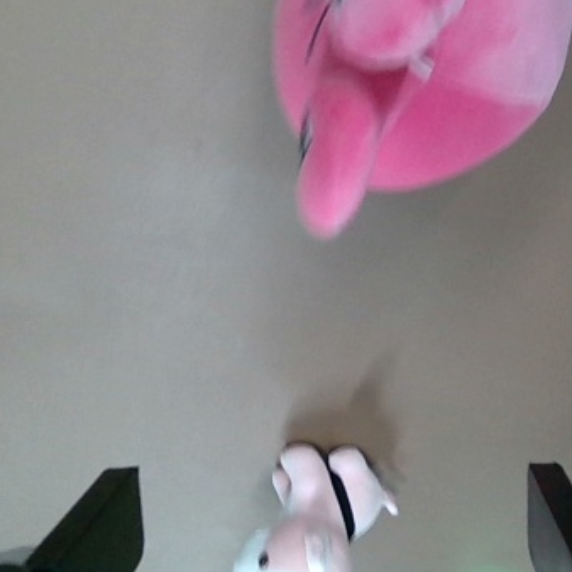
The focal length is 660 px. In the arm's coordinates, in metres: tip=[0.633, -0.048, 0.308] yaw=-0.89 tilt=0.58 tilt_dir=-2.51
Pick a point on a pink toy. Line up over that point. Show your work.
Pink toy: at (432, 99)
Spot straight below the gripper: (371, 4)
Gap right in the picture ~ 0.031 m
Gap up in the picture ~ 0.014 m (measured in the arm's xy plane; from this camera angle, the point appears below the landing spot)
Picture right, in the arm's axes = (cos(yaw), sin(yaw)) = (cos(-0.89), sin(-0.89)) = (0.629, -0.777)
Picture up, in the arm's axes = (-sin(yaw), cos(yaw)) = (0.777, 0.629)
Move = gap right * picture right + gap up * picture up = 0.031 * (0.629, -0.777) + 0.014 * (0.777, 0.629) = (0.030, -0.015) m
New position = tip + move = (0.633, -0.048) + (0.030, -0.015) = (0.663, -0.063) m
Distance to move = sqrt(0.030**2 + (-0.015)**2) = 0.034 m
Lined up before the move (within 0.02 m)? 0.034 >= 0.02, so no
